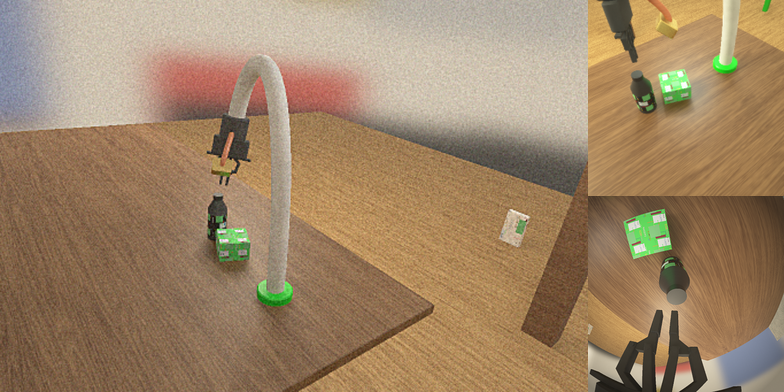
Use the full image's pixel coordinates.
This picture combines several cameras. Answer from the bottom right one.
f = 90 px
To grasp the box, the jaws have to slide left.
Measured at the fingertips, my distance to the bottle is 2.3 in.
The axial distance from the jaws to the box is 4.6 in.
